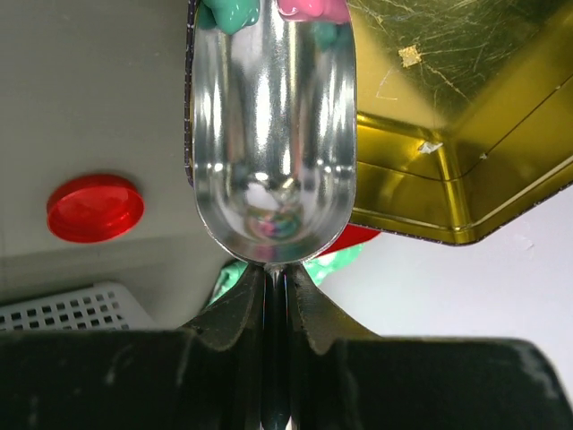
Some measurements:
What's the z-distance of the scoop at <273, 125> from the camera?
Answer:
roughly 11.5 cm
Quick check: how far is pixel <19, 85> from the scoop at <273, 125>?
Answer:
roughly 14.9 cm
Give the depth of pixel <277, 188> relative to the camera.
Answer:
roughly 12.0 cm
What depth does the camera see pixel <185, 241> at?
Answer:
roughly 36.7 cm
